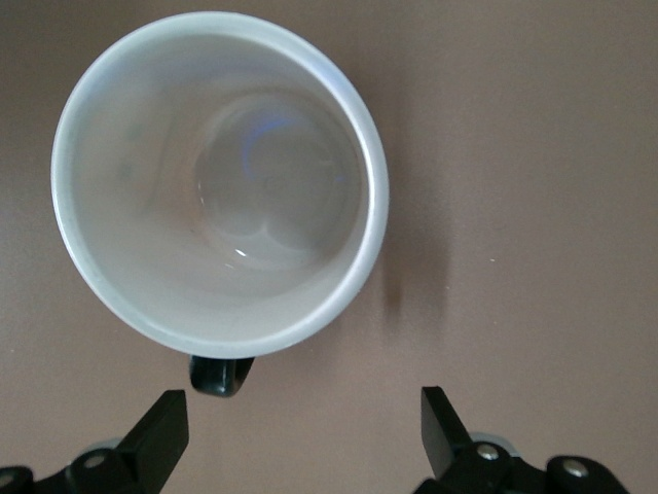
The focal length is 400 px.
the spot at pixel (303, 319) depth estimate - 0.119 meters
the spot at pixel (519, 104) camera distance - 0.178 meters
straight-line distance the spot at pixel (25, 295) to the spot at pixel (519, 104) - 0.265 meters
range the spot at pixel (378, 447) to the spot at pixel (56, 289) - 0.191 meters
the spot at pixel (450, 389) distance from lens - 0.207 meters
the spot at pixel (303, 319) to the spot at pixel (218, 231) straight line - 0.095 meters
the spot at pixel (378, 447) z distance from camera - 0.216 meters
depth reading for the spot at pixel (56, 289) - 0.207 meters
